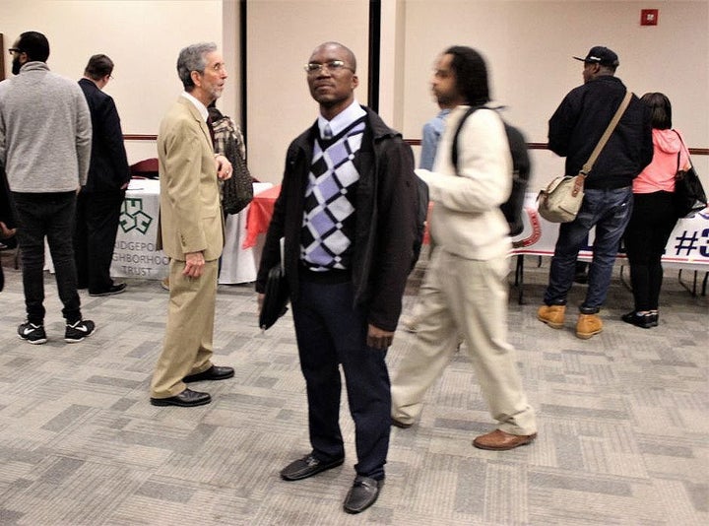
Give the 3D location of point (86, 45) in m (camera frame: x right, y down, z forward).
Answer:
(-2.43, -1.97, 6.38)

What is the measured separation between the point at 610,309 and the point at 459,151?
8.28 feet

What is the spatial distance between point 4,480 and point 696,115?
18.6 feet

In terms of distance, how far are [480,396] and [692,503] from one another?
0.96m

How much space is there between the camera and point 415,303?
14.3ft

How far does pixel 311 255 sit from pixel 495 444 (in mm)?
1059

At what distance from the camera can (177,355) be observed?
9.04ft

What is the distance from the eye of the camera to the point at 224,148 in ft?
12.2

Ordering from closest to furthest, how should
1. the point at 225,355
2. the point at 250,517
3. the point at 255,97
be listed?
the point at 250,517
the point at 225,355
the point at 255,97

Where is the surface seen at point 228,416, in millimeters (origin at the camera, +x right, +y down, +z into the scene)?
(-491, 599, 2754)

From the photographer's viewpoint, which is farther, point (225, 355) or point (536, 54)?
point (536, 54)

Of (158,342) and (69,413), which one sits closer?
(69,413)

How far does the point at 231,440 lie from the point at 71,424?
64 cm

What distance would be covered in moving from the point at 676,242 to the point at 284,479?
287 cm

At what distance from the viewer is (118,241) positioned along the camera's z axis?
4762 mm

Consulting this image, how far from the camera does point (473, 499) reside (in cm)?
220

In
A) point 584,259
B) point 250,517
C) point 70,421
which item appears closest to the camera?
point 250,517

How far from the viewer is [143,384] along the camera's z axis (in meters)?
3.06

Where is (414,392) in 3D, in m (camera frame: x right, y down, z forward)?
(0.22, 0.48, 2.60)

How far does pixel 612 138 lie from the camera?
3570 millimetres

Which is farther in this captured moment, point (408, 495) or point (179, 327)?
point (179, 327)

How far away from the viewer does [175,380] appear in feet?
9.21

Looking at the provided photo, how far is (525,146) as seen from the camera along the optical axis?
2.46m
